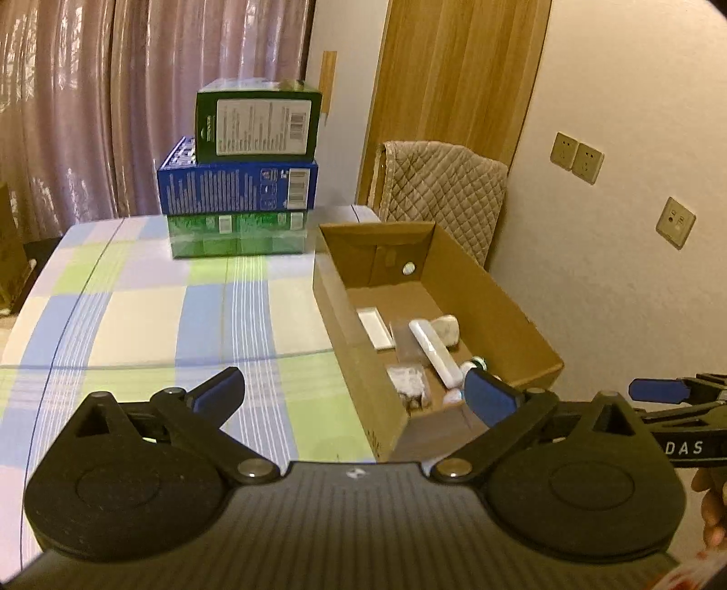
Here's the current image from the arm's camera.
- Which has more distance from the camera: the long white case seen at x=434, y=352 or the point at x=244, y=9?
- The point at x=244, y=9.
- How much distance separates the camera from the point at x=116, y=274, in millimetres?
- 522 mm.
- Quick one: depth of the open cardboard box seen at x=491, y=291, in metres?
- 0.45 m.
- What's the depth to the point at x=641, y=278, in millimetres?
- 593 mm.
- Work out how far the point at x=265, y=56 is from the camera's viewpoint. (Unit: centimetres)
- 119 cm.
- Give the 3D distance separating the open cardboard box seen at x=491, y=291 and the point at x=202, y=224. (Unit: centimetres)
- 49 cm.
